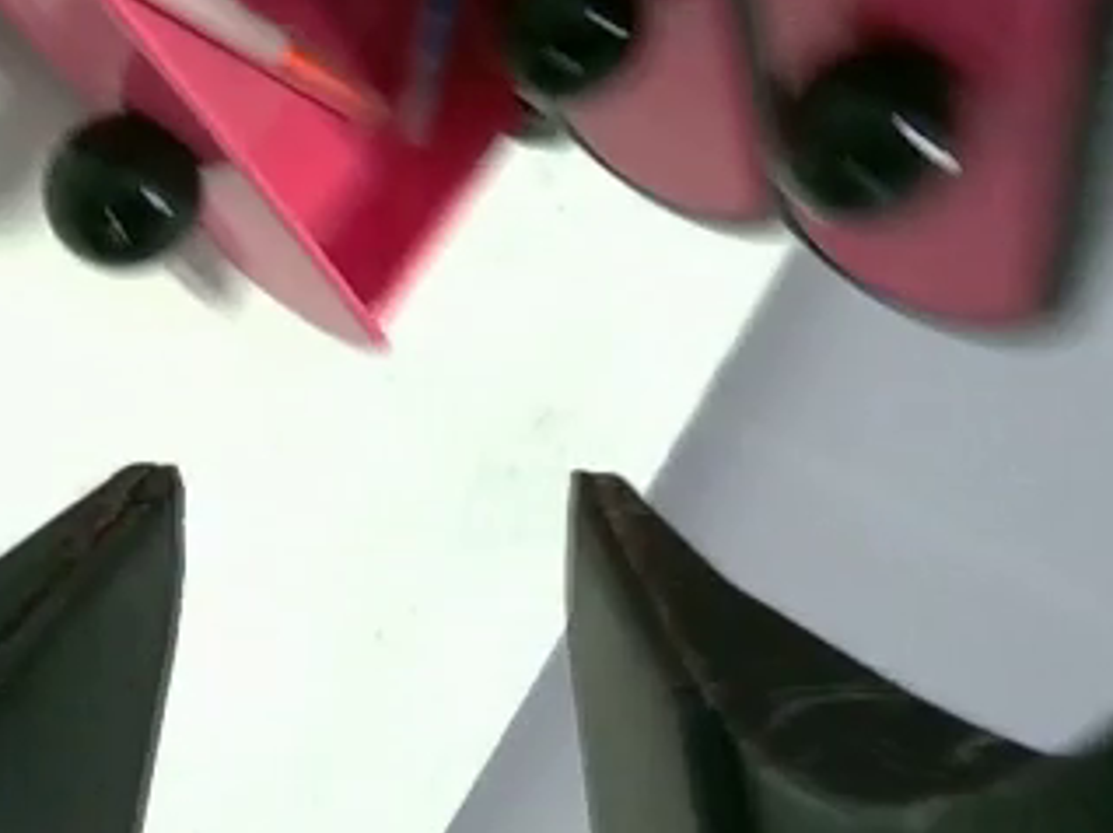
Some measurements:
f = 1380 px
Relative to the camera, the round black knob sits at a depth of 0.215 m.
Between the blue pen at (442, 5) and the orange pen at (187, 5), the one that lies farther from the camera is the blue pen.
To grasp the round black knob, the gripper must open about 0.024 m.
